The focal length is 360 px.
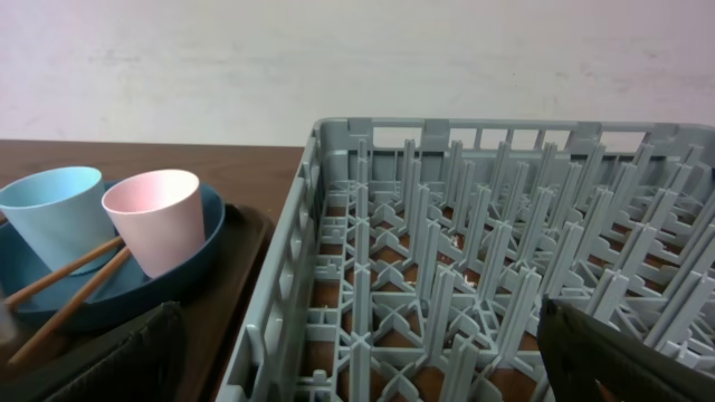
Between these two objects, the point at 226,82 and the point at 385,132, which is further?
the point at 226,82

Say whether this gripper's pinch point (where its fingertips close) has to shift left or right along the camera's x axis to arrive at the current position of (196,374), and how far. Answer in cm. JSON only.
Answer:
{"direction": "left", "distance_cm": 11.2}

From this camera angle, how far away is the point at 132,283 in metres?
0.33

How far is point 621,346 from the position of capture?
68mm

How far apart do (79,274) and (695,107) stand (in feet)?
2.71

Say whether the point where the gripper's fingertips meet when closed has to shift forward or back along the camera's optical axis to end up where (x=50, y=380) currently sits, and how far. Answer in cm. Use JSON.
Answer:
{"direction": "back", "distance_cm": 3.6}

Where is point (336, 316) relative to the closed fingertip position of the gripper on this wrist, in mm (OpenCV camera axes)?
(-14, 59, 196)

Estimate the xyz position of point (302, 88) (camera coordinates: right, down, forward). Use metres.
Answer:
(-0.081, -0.173, 0.565)

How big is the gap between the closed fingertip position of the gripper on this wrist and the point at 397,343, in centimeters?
19.9

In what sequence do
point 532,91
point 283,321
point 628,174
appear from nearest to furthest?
point 283,321, point 628,174, point 532,91

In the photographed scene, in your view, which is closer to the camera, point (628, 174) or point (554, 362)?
point (554, 362)

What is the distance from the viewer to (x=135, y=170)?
0.54 m

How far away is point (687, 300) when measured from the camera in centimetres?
24.4

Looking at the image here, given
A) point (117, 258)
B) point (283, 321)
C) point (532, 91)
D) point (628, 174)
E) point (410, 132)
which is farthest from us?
point (532, 91)

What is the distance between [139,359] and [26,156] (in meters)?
0.70

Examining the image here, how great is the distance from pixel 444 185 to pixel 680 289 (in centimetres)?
24.7

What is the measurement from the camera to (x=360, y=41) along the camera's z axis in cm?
52.6

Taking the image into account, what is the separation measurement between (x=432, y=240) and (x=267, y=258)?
0.13m

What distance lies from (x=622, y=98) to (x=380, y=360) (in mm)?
550

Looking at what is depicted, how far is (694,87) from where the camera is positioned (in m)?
0.53

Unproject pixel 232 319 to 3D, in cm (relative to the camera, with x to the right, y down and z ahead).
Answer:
(-10.0, 9.9, 29.7)

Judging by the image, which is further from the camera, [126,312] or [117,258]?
[117,258]

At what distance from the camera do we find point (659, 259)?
369mm

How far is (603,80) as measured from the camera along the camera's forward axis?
0.53m

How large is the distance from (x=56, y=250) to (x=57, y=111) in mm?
424

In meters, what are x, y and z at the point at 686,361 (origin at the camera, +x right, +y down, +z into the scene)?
(0.232, 0.113, 0.251)

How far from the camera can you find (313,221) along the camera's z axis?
0.34 m
